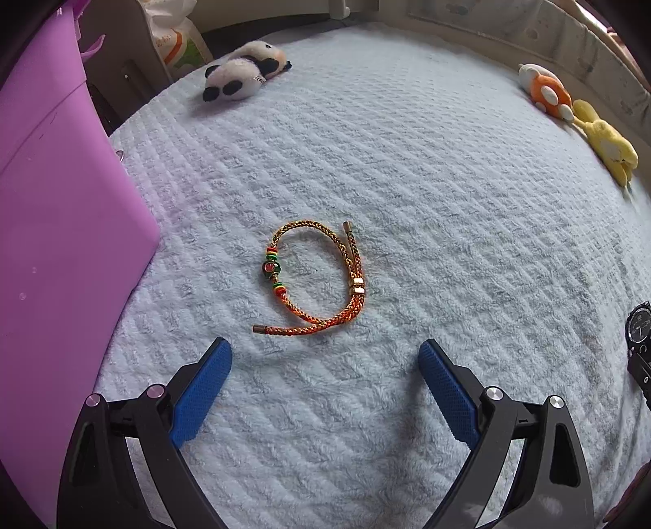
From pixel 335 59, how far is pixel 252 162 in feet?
0.96

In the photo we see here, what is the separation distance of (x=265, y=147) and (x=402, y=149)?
109 mm

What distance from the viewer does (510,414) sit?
0.05 meters

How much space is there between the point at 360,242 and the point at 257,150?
115 mm

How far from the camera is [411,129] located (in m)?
0.19

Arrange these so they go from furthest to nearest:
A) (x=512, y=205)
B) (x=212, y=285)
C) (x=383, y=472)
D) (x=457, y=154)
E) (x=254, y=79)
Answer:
(x=254, y=79), (x=457, y=154), (x=512, y=205), (x=212, y=285), (x=383, y=472)

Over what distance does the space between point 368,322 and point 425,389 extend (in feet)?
0.15

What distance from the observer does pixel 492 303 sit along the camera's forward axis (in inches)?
4.75

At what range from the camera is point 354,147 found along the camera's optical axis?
0.17m

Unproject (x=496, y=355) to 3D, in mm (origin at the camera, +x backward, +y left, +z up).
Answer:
(-108, -93, -45)

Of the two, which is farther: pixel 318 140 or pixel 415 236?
pixel 318 140

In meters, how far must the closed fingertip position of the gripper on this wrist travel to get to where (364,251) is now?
0.05

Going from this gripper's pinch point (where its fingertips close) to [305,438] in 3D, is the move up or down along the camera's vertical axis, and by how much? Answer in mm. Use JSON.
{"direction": "down", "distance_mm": 40}

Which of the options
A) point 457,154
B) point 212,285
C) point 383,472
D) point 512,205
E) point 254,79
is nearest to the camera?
point 383,472

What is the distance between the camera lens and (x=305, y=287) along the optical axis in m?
0.13

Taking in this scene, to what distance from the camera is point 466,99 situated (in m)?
0.23

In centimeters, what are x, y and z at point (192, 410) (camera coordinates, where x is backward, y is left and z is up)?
(-6.9, 4.7, -4.9)

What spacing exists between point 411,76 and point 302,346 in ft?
1.22

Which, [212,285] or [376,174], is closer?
[212,285]

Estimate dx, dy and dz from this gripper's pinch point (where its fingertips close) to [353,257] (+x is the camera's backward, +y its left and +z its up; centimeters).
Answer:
(-0.2, -1.5, 4.3)

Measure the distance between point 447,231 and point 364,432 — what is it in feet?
0.40

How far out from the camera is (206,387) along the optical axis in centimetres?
8.3

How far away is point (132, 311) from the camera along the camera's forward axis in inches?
4.77

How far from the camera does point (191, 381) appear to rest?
7.6 cm

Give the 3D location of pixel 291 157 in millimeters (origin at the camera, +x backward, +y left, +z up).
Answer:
(-171, 25, 86)

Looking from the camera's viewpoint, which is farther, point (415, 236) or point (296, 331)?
point (415, 236)

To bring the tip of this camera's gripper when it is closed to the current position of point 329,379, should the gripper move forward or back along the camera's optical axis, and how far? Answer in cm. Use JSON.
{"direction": "back", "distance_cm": 2.3}
